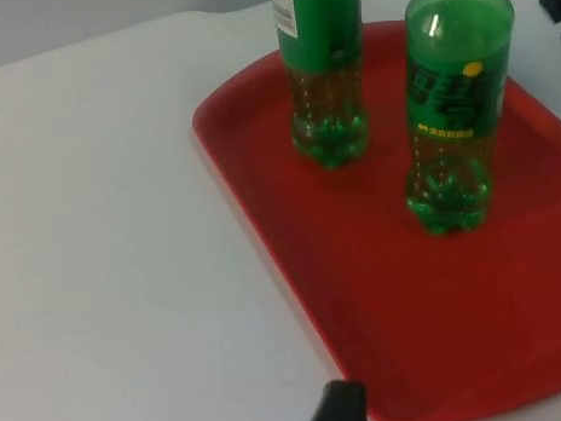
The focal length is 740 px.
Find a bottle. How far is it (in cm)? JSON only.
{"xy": [458, 11], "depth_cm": 40.4}
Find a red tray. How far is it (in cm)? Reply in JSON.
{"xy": [461, 328], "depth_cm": 48.0}
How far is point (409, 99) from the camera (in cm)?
46.1
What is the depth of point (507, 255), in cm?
51.9
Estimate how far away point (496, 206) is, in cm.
55.2
